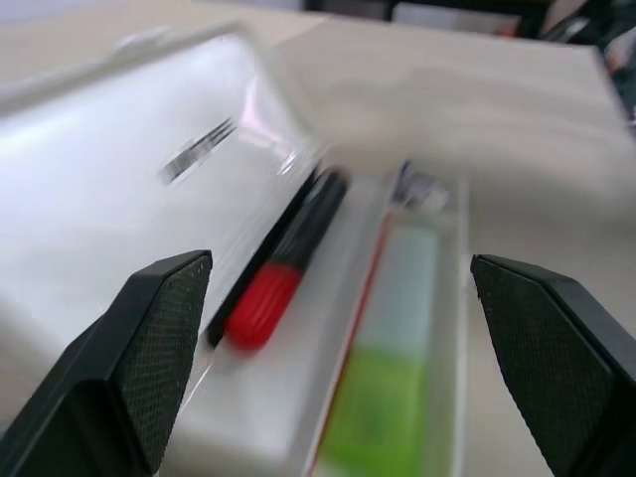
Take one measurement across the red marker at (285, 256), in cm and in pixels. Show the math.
Real size: about 1.5 cm
Opposite edges: (274, 250), (306, 268)
Apparent size = sqrt((306 - 274)^2 + (268 - 250)^2) = 37 px
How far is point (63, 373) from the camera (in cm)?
5.6
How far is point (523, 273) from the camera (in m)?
0.080
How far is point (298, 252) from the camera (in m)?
0.165
